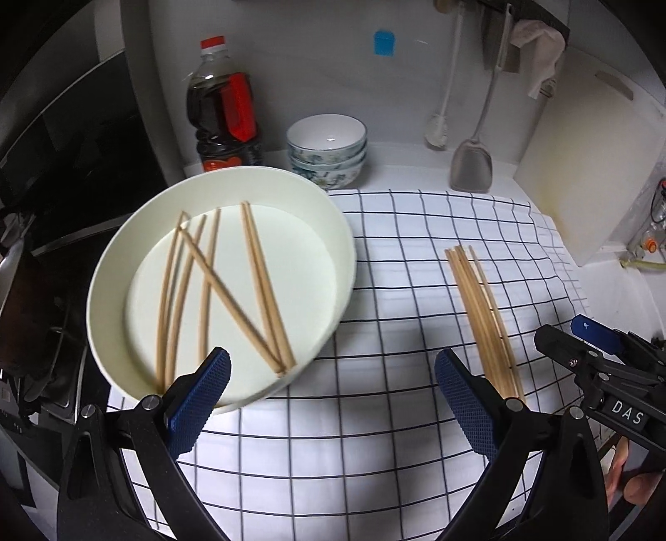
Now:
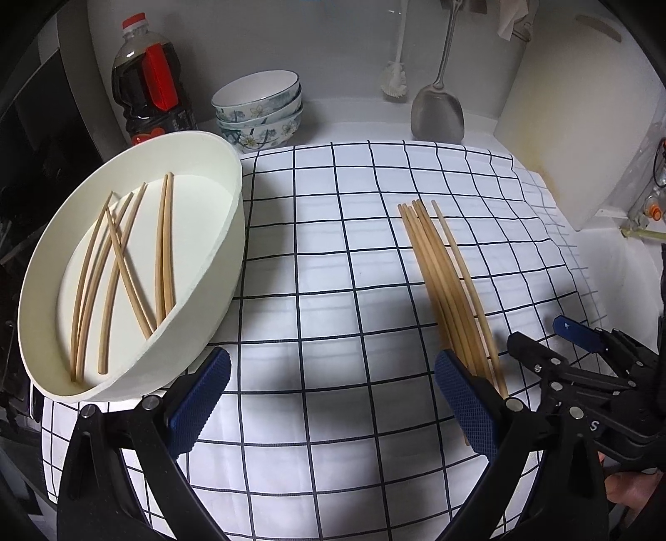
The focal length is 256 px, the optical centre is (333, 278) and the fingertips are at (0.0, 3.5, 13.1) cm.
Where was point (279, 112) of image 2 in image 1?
[351, 160]
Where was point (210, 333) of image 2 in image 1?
[319, 350]
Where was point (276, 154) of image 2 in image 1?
[343, 196]
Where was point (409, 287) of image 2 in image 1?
[456, 316]
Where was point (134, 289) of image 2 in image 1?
[235, 306]
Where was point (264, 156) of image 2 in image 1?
[333, 196]
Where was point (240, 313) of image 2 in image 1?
[335, 334]
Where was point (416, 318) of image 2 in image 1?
[462, 339]
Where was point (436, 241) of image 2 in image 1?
[473, 280]
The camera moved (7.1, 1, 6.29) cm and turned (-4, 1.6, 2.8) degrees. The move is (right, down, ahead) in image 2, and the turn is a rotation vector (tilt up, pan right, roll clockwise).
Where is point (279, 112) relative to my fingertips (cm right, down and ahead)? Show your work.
Match in image 1: (351, 160)
Lens distortion: too large to triangulate
Depth ≈ 25.1 cm
Right of the camera ≈ -6.3 cm
Down from the camera ≈ -19.5 cm
Offset = (right, down, depth) - fingertips = (-6.3, -19.5, 25.1) - (0.0, 3.5, 13.1) = (-6.3, -23.0, 12.0) cm
If I closed now, would that point be between the fingertips? no
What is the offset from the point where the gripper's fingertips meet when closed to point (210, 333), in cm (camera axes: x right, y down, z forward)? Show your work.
Match in image 1: (319, 350)
Lens distortion: too large to triangulate
Depth ≈ 16.6 cm
Right of the camera ≈ -8.8 cm
Down from the camera ≈ 3.9 cm
Offset = (right, down, depth) - fingertips = (-8.8, 3.9, 16.6) - (0.0, 3.5, 13.1) = (-8.8, 0.4, 3.5) cm
If I closed now, would that point be between the fingertips? no
